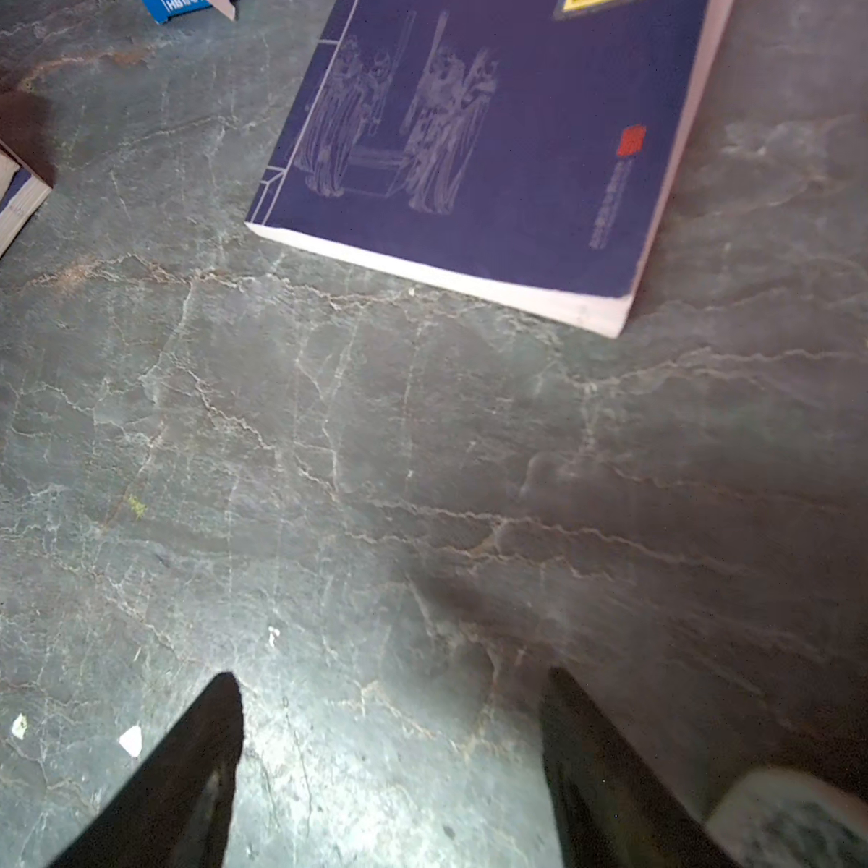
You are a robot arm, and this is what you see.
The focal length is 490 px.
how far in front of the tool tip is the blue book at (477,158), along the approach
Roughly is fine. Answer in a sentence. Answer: Moving straight along its axis, the tool tip reaches the level of the blue book at (477,158) after 4 inches.
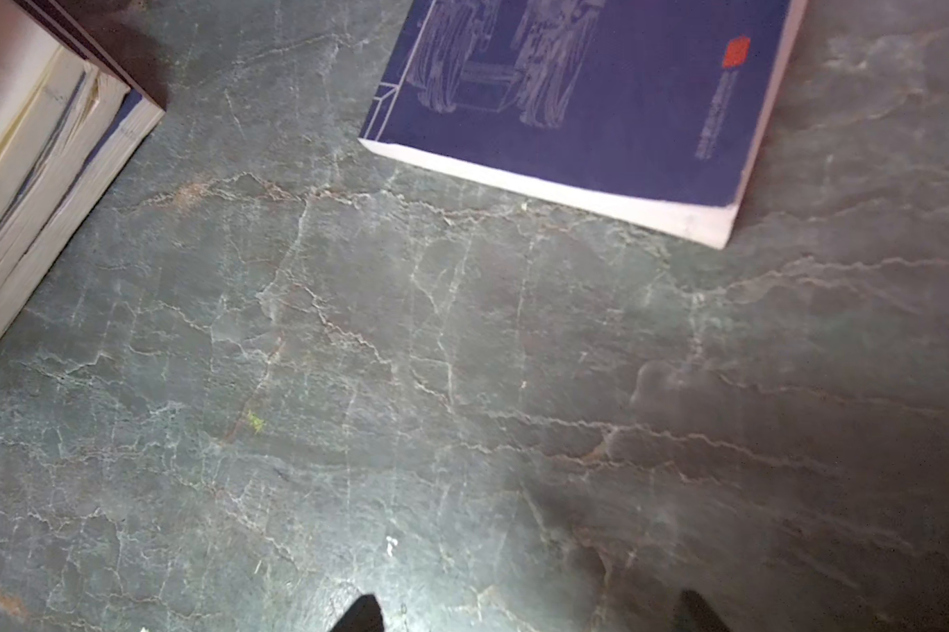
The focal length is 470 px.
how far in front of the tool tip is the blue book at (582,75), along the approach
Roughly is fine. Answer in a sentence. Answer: Moving straight along its axis, the tool tip reaches the level of the blue book at (582,75) after 4 inches.
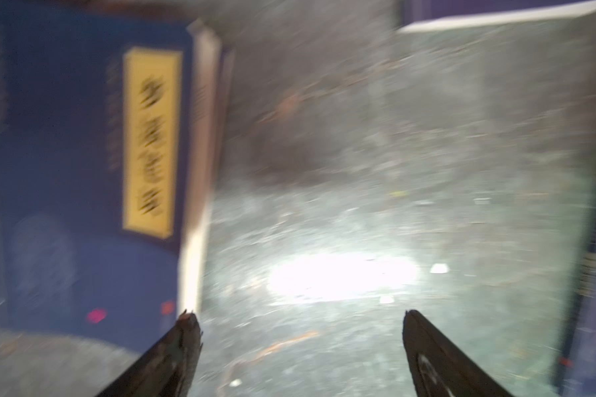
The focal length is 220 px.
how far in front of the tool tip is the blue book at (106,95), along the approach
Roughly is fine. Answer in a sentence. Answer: Moving straight along its axis, the tool tip reaches the level of the blue book at (106,95) after 3 inches.
